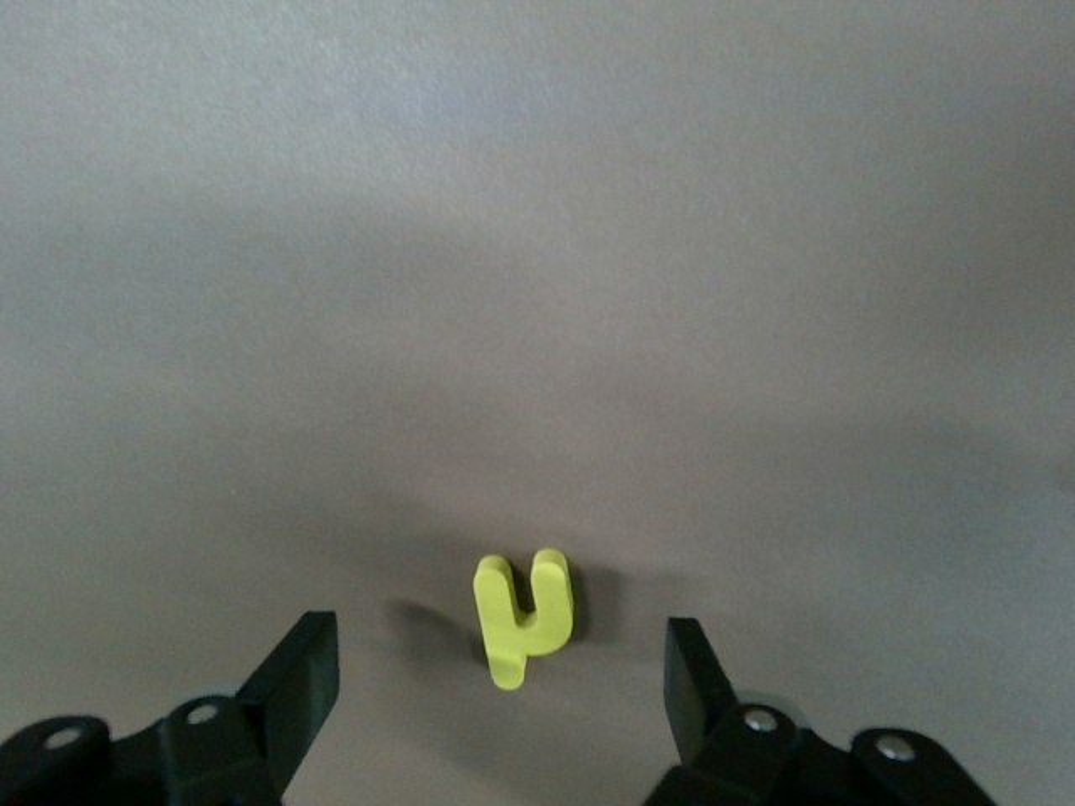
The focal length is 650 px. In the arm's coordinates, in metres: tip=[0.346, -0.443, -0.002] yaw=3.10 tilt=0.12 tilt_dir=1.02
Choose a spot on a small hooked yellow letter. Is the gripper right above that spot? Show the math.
Small hooked yellow letter: pixel (513, 633)
Where the gripper would land: (501, 656)
Error right in the picture: about 0.003 m
Error up in the picture: about 0.007 m
Picture right, in the arm's axes = (cos(yaw), sin(yaw)) = (cos(3.10), sin(3.10)) = (-0.999, 0.042)
Picture up, in the arm's axes = (-sin(yaw), cos(yaw)) = (-0.042, -0.999)
Move = error right * picture right + error up * picture up = 0.003 * (-0.999, 0.042) + 0.007 * (-0.042, -0.999) = (-0.003, -0.007) m
Goal = tip + move = (0.346, -0.443) + (-0.003, -0.007) = (0.343, -0.450) m
Distance to move = sqrt((-0.003)^2 + (-0.007)^2) = 0.008 m
Lined up (within 0.02 m)? 0.008 < 0.02, so yes
